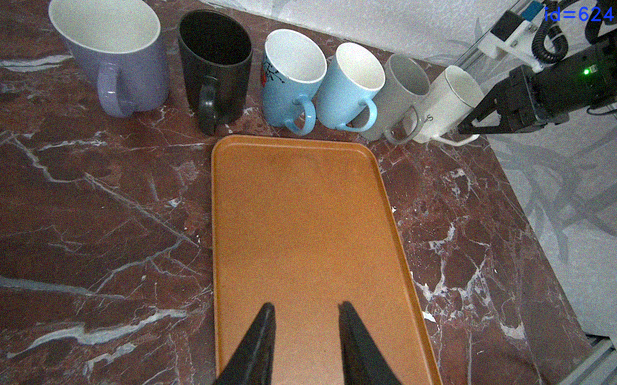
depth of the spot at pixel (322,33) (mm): 484
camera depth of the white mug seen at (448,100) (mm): 345
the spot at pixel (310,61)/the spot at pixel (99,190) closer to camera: spot at pixel (99,190)
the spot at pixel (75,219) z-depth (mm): 220
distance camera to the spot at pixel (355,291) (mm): 296
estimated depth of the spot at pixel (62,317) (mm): 193
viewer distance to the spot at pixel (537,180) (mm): 557
